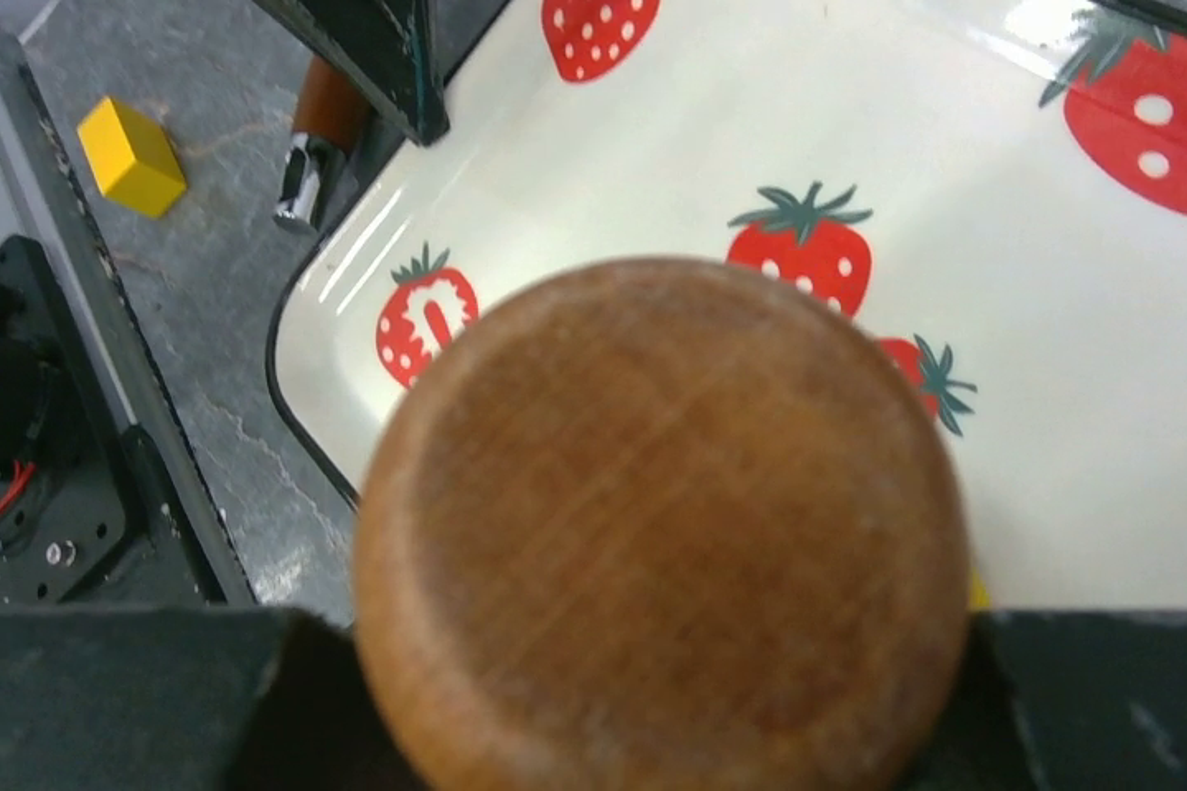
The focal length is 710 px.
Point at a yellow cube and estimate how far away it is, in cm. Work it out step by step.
Position in the image: (137, 173)
Edges: (105, 98), (156, 216)
Size in the image = √((156 - 105)² + (216 - 98)²) = 129 px
True size ≈ 6.0 cm
Distance = focal length × true size / size in the image = 710 × 6.0 / 129 = 33.0 cm
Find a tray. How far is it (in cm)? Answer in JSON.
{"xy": [1083, 239], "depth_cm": 19.8}
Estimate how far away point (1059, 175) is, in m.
0.204
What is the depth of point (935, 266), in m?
0.211
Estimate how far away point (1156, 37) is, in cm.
20.3
